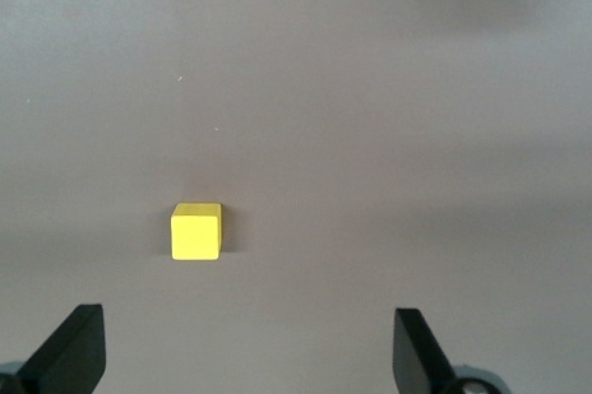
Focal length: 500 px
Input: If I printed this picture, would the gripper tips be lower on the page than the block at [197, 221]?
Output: Yes
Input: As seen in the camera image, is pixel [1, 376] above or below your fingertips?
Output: Below
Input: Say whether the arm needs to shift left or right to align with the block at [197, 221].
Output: Left
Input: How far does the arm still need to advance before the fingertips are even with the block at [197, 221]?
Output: 35.7cm
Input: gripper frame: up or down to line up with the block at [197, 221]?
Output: Down
